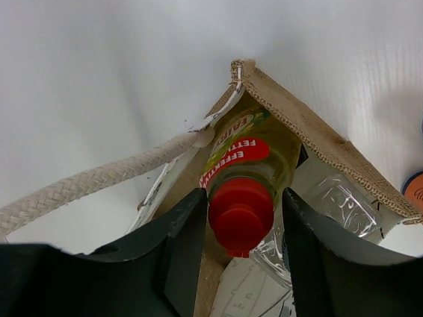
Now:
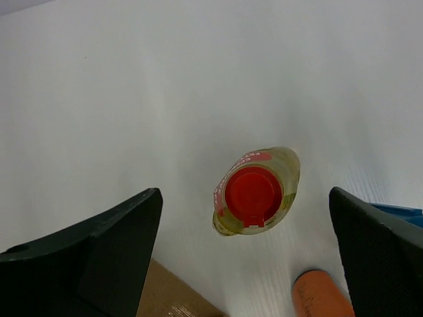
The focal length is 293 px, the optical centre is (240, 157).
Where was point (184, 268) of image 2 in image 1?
[306, 90]
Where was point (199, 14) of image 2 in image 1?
out of view
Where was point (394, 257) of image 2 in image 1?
on the gripper
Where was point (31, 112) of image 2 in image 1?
out of view
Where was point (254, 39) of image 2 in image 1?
out of view
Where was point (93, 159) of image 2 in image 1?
out of view
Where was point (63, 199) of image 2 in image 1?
[158, 0]
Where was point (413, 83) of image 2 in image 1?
out of view
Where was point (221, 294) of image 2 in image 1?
[345, 120]
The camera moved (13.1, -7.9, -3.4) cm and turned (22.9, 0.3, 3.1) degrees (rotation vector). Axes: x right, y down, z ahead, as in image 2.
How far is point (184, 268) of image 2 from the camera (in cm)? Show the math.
In image 1: (306, 90)
Lens distortion: small
Corrected for the turn = (306, 90) rotated by (-22.9, -0.3, -3.1) degrees = (303, 205)
Shift in x = 303 − 184 = 119 px
Pixels from centre = 303 − 240 = 63 px
Depth = (focal length × move right − pixels from centre × move ahead) ÷ shift = (293 × 13.1 − 63 × (-3.4)) ÷ 119 = (3838.3 − (-214.2)) ÷ 119 = 4052.5 ÷ 119 = 34.1 cm
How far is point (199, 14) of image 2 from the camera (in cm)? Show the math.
In image 1: out of view, so can't triangulate
Depth by eye ≈ 36.8 cm
